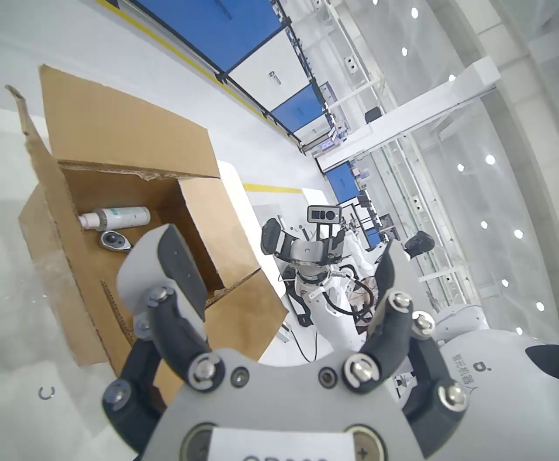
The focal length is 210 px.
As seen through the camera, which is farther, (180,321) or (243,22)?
(243,22)

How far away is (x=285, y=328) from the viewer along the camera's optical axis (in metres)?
1.804

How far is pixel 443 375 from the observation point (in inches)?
2.53

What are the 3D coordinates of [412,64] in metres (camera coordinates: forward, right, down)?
(4.775, 3.077, -4.015)

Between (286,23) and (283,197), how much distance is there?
2162 millimetres

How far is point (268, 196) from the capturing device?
284.2cm

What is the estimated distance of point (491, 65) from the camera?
3.255 metres

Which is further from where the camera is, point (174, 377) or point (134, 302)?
point (174, 377)

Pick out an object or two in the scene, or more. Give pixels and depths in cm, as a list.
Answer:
- bottle (116, 218): 35.9 cm
- cardboard box (130, 130): 30.4 cm

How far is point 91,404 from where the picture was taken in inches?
10.61

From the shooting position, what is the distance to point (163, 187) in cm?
38.7

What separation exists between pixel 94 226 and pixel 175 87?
2.107 m

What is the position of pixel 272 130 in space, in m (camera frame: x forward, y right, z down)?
(4.112, -0.261, -1.984)

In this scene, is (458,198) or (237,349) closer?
(237,349)

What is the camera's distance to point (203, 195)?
1.402ft

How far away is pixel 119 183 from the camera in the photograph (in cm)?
30.6

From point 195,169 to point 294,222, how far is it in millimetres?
2843

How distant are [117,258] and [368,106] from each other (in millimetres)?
6650
